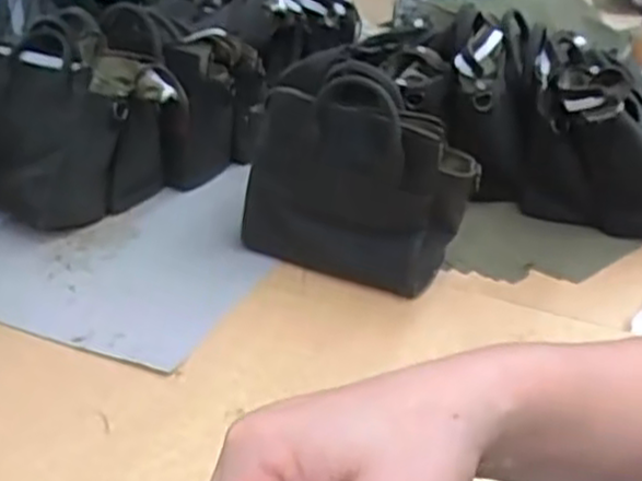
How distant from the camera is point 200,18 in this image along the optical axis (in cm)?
134.2

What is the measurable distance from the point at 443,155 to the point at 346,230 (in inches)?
5.75

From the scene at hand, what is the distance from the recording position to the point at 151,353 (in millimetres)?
829

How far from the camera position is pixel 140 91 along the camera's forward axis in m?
0.981

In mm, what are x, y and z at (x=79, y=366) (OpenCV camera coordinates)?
(-245, 128, 814)

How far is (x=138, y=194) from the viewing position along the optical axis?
1.123m

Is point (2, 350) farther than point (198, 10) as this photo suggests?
No

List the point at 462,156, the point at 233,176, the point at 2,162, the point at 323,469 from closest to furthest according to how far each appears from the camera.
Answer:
the point at 323,469
the point at 462,156
the point at 2,162
the point at 233,176

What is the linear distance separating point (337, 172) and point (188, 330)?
24.4 centimetres

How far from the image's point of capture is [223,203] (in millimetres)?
1076

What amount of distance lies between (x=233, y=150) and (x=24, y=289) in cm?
41.4

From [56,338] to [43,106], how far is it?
31.3 centimetres

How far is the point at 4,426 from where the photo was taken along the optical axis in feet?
2.432

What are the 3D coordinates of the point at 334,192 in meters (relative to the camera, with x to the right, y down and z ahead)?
(0.015, -0.055, 0.932)

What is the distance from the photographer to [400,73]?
109.1 cm

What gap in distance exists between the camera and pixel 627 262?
3.304 ft

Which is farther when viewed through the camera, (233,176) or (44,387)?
(233,176)

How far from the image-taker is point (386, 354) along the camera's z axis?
2.788 ft

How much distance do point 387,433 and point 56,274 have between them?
764 mm

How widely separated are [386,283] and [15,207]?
0.468 m

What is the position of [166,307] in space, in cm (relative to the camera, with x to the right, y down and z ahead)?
(-17.2, 7.5, 89.9)

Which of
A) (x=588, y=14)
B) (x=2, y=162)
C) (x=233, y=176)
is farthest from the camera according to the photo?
(x=588, y=14)

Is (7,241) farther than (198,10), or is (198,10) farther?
(198,10)
